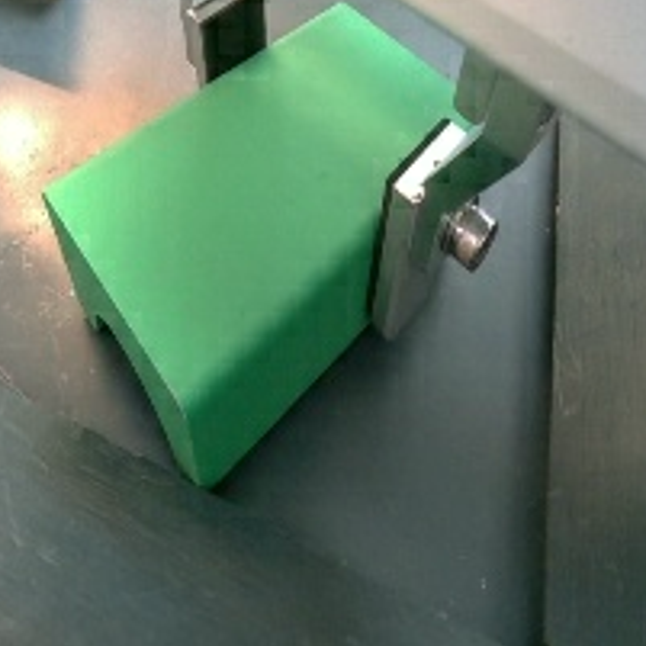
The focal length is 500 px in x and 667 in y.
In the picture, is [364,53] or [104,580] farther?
[364,53]

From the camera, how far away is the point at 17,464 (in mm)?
95

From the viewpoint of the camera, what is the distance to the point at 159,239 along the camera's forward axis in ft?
0.371

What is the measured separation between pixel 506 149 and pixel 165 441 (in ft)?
0.309

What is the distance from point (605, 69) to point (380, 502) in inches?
3.46

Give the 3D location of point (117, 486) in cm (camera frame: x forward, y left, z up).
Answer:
(10.0, 4.2, -2.5)

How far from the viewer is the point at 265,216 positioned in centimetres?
11.8

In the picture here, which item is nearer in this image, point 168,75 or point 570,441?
point 570,441

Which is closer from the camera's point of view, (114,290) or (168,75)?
(114,290)

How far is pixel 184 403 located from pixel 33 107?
131 mm

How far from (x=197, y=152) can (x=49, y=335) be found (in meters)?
0.058

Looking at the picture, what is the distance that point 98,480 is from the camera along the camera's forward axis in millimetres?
99

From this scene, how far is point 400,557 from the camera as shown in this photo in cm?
12.1

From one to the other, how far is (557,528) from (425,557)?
0.030 metres

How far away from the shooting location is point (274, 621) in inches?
3.44

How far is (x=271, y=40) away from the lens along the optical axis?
0.677ft

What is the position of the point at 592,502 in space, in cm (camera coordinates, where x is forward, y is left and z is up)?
(11.4, -5.9, -3.0)

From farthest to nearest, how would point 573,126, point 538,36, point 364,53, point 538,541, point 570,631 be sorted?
point 573,126 > point 364,53 > point 538,541 > point 570,631 > point 538,36

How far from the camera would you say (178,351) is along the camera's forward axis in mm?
101

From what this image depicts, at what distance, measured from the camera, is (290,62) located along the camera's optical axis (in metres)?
0.145

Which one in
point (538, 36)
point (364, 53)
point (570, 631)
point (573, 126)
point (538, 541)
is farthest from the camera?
point (573, 126)

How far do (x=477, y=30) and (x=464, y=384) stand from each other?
0.088 m

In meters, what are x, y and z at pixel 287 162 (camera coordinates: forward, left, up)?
(0.127, 0.009, 0.031)
